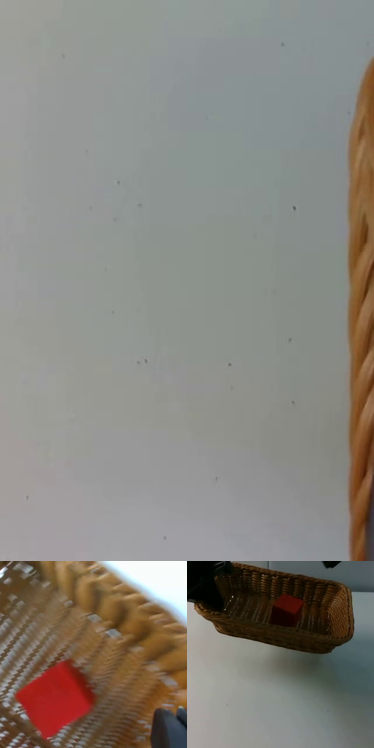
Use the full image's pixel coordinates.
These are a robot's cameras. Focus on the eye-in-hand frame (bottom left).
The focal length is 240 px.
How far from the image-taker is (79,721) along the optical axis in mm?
337

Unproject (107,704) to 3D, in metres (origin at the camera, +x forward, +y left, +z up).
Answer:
(0.335, -0.019, -0.072)

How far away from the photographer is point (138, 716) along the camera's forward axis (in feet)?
1.076

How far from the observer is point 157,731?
0.103 metres

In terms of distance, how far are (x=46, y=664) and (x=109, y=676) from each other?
0.094m

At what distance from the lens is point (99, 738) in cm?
33.3

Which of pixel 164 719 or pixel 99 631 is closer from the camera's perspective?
pixel 164 719

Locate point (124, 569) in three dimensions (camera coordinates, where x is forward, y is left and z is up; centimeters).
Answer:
(35.6, -4.5, 12.4)

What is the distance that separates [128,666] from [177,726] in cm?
23.0

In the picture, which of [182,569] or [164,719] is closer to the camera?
[164,719]

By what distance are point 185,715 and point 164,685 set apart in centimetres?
21.3

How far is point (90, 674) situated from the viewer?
0.339m

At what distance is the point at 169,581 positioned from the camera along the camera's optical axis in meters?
0.347

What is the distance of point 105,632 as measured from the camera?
0.334 meters

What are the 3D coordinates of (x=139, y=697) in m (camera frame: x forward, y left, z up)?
(0.330, -0.063, -0.059)

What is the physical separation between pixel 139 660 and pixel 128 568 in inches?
5.37

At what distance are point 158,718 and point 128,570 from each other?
0.289 m

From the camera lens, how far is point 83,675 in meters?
0.339

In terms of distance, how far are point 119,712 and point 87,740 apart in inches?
2.42

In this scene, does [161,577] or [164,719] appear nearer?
[164,719]

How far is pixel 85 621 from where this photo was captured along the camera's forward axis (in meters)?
0.334
